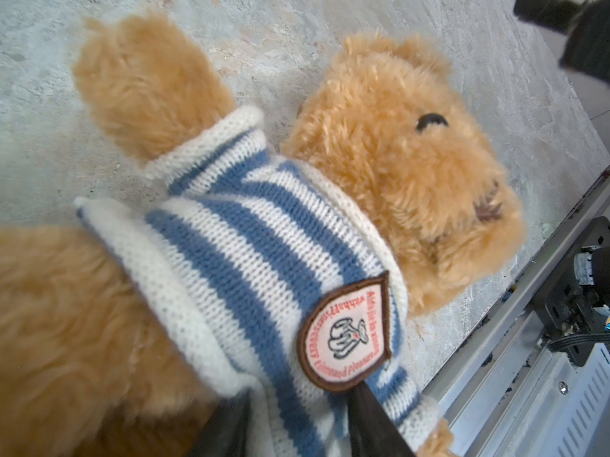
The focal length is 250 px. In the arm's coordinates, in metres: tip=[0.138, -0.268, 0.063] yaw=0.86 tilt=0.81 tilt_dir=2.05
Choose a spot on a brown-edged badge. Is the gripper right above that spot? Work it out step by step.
Brown-edged badge: pixel (344, 336)
Where the gripper would land: (295, 391)
Offset right in the picture: about 0.007 m
Offset up in the picture: about 0.019 m
Picture right, in the arm's axes = (cos(yaw), sin(yaw)) = (cos(0.86), sin(0.86)) = (0.652, 0.758)
Picture up, in the arm's axes = (-sin(yaw), cos(yaw)) = (-0.758, 0.652)
Move = offset right * picture right + offset up * picture up = 0.007 * (0.652, 0.758) + 0.019 * (-0.758, 0.652) = (-0.010, 0.018) m
New position = tip + move = (0.138, -0.268) + (-0.010, 0.018) = (0.128, -0.250) m
Distance to move = sqrt((-0.010)^2 + 0.018^2) = 0.021 m
Lined up (within 0.02 m)? 0.021 >= 0.02, so no
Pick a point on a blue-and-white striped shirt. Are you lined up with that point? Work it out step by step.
Blue-and-white striped shirt: pixel (241, 257)
Where the gripper would land: (295, 391)
Offset right in the picture: about -0.026 m
Offset up in the picture: about 0.040 m
Picture right, in the arm's axes = (cos(yaw), sin(yaw)) = (cos(0.86), sin(0.86)) = (0.652, 0.758)
Picture up, in the arm's axes = (-sin(yaw), cos(yaw)) = (-0.758, 0.652)
Move = offset right * picture right + offset up * picture up = -0.026 * (0.652, 0.758) + 0.040 * (-0.758, 0.652) = (-0.047, 0.006) m
New position = tip + move = (0.138, -0.268) + (-0.047, 0.006) = (0.091, -0.262) m
Distance to move = sqrt((-0.047)^2 + 0.006^2) = 0.047 m
Lined up (within 0.02 m)? 0.047 >= 0.02, so no
